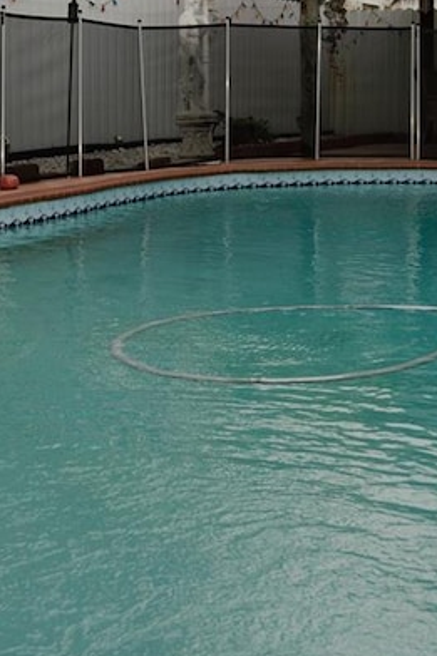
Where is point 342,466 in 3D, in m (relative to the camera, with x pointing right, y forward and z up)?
(0.40, 3.91, -0.43)

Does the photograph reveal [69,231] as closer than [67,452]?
No

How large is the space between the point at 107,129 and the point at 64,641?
1073 cm

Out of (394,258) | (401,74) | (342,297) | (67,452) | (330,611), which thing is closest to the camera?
(330,611)

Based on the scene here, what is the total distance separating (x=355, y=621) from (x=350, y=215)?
25.6ft

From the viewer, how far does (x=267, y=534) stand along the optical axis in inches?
133

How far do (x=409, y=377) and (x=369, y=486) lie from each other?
1390 mm

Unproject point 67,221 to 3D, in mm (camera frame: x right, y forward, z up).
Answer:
(-1291, 10076, 912)

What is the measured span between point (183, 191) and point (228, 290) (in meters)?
5.38

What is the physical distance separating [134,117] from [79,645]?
1123 centimetres

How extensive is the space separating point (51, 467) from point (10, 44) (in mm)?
7829

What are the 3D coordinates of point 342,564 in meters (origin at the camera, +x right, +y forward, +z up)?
(0.32, 3.18, -0.60)

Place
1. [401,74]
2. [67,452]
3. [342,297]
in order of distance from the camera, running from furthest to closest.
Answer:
1. [401,74]
2. [342,297]
3. [67,452]

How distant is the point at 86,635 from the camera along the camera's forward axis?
2838 mm

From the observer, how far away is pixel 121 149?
13.5 metres

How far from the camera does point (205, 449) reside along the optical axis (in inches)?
161

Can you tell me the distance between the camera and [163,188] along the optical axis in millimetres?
11929

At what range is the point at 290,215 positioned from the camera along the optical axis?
1052cm

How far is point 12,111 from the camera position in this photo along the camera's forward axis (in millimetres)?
11301

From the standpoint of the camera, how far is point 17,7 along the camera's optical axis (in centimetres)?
1217

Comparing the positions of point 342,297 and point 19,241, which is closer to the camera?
point 342,297

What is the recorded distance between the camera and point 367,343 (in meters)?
5.61

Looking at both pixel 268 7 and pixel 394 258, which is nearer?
pixel 394 258
